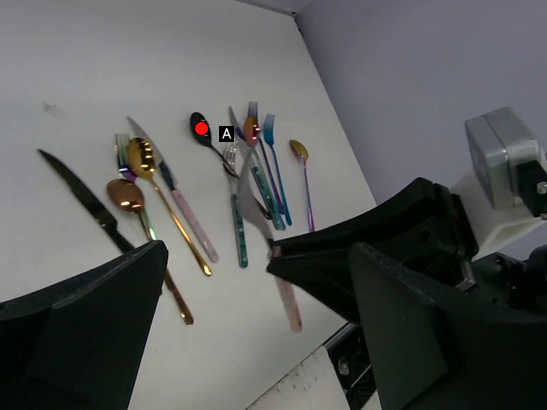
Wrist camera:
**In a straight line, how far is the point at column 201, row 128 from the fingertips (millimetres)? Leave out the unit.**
398

